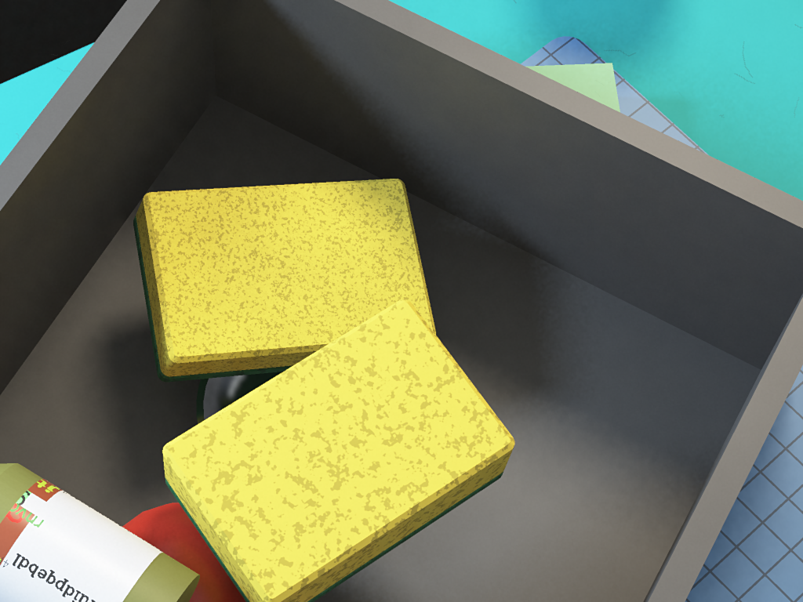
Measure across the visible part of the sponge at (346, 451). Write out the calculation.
Physical size ≈ 11.2 cm
Edge pixels: (207, 544), (464, 374)
Size in the image = √((464 − 207)² + (544 − 374)²) = 308 px
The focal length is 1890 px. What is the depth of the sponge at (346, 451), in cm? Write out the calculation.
Distance = focal length × physical size / size in the image = 1890 × 11.2 / 308 = 68.7 cm
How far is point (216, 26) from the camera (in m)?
0.823
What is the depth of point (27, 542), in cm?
63.2
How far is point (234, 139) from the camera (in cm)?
86.3
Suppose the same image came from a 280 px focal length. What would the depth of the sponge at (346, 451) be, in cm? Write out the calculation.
Distance = focal length × physical size / size in the image = 280 × 11.2 / 308 = 10.2 cm
